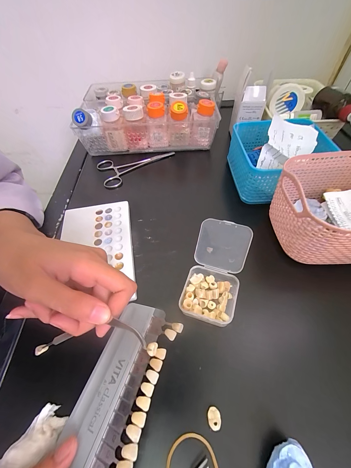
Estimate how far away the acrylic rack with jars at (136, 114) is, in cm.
42.5
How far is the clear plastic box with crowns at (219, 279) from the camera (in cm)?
21.0
